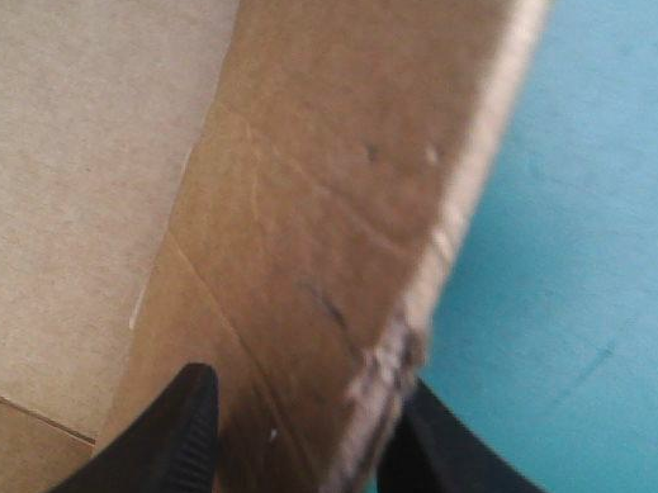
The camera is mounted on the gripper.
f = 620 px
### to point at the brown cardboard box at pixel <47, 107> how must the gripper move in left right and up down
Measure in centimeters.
left: 7.5; up: 4.5

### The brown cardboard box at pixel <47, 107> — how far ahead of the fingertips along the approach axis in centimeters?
9.0

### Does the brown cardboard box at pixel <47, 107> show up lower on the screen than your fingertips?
no

